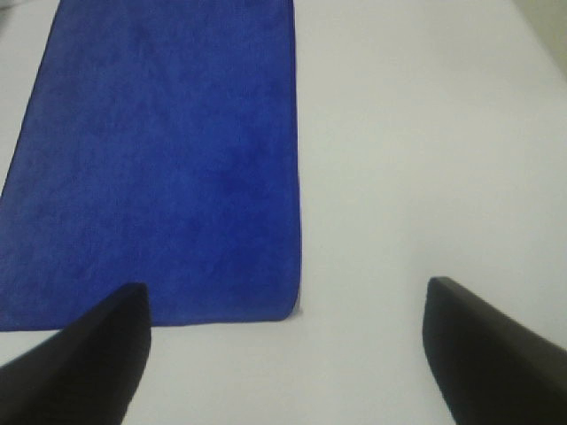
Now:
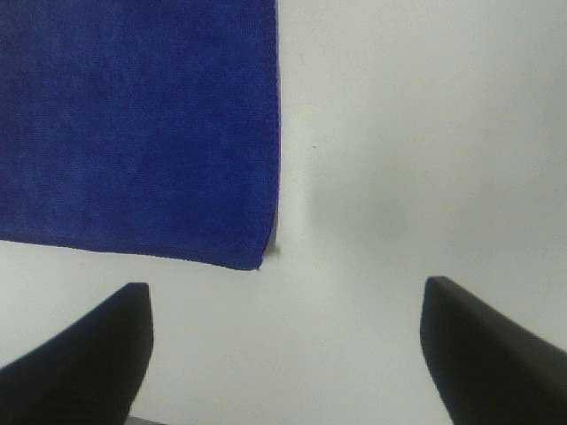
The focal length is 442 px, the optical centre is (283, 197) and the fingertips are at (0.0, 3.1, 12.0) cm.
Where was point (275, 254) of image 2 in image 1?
[299, 315]
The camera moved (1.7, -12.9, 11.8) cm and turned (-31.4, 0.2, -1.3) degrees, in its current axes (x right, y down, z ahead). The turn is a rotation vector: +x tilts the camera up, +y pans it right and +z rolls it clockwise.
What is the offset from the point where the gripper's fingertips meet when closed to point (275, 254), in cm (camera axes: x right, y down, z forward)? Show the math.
In image 1: (299, 315)
Lens distortion: small
Without the rotation = (299, 315) rotated by (31.4, -0.2, 1.3) degrees = (298, 67)
Disparity in y = 67 - 254 = -187 px
Pixels from centre = 67 - 197 = -130 px
Depth = (focal length * move down - pixels from centre * move ahead) / disparity = (442 * (-12.9) - (-130) * 11.8) / (-187) = (-5701.8 - (-1534)) / (-187) = -4167.8 / (-187) = 22.3 cm
Right of the camera = (x - centre x) * depth / focal length = (275 - 283) * 22.3 / 442 = -0.4 cm
Down from the camera = (y - centre y) * depth / focal length = (254 - 197) * 22.3 / 442 = 2.9 cm
From the fingertips = (right, down, depth) - fingertips = (-0.4, 2.9, 22.3) - (0.0, 3.1, 12.0) = (-0.4, -0.2, 10.3) cm
Between the fingers? no
